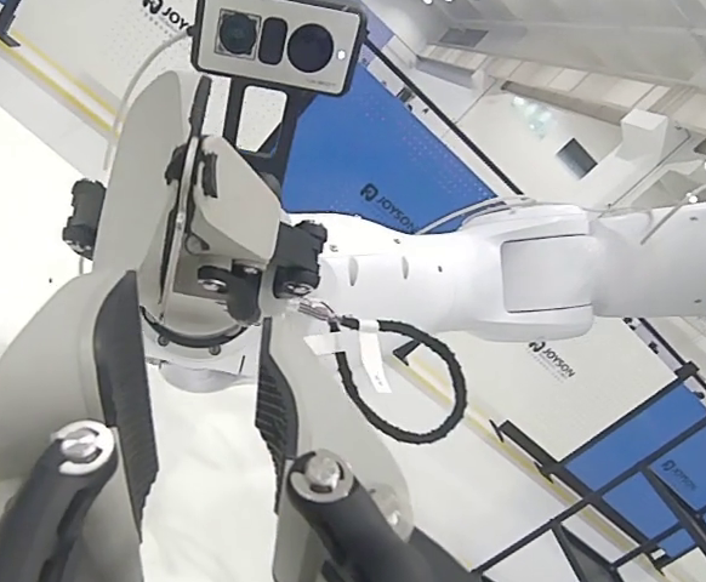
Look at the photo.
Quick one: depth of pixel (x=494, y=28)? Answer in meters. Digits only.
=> 7.52
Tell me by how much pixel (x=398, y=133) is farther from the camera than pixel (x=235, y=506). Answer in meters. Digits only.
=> 2.79
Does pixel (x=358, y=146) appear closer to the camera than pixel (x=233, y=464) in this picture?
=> No.
